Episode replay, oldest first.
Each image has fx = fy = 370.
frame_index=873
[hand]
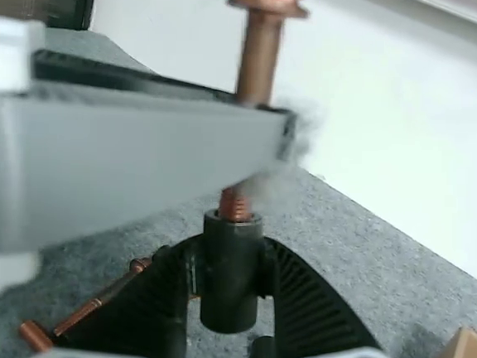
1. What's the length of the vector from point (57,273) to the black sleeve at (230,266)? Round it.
18 centimetres
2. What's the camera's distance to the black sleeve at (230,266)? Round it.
11 centimetres
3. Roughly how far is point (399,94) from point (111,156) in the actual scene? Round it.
42 centimetres
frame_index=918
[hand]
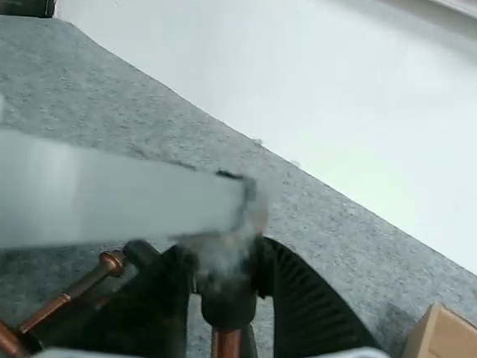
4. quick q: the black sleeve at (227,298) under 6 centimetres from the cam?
nope
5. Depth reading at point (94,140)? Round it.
40 centimetres
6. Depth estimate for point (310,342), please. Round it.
8 centimetres
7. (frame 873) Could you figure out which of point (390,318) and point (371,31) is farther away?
point (371,31)
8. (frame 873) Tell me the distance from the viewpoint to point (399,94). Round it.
42 centimetres
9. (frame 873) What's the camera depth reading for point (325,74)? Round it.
46 centimetres
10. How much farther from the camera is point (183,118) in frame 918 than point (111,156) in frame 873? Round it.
45 centimetres
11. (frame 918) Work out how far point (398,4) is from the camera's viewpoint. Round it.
39 centimetres
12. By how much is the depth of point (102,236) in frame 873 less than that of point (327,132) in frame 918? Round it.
19 centimetres
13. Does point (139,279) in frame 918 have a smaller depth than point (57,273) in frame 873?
yep
